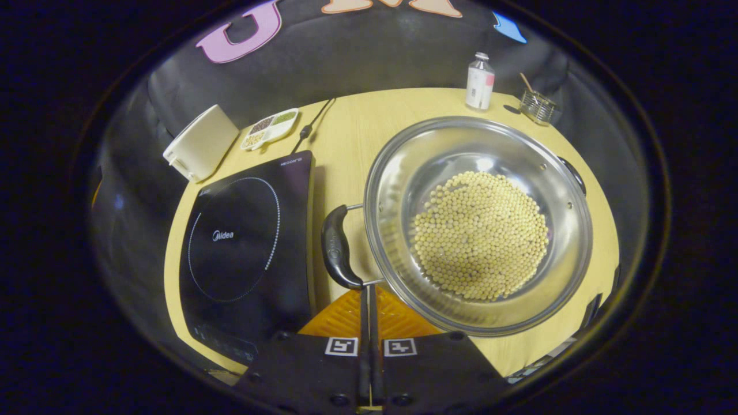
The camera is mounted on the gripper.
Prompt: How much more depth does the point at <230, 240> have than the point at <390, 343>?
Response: 122 mm farther.

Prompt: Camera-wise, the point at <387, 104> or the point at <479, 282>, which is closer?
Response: The point at <479, 282> is nearer.

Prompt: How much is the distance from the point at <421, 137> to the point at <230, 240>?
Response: That's roughly 278 mm.

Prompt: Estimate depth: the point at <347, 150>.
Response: 308 mm or so.

